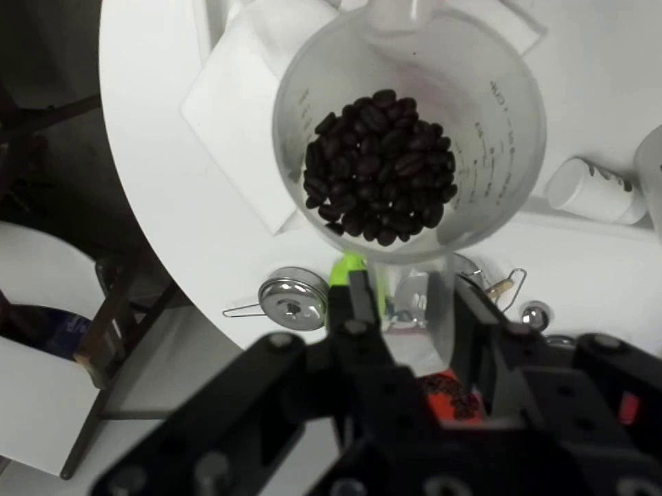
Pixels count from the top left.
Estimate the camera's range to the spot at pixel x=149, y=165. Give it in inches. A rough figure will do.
23 in

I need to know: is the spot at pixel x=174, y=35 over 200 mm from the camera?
yep

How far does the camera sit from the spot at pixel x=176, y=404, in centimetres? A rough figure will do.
128 cm

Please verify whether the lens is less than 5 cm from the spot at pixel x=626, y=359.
nope

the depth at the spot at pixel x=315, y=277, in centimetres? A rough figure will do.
62 cm

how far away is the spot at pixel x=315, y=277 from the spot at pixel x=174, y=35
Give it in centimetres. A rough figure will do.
31 cm

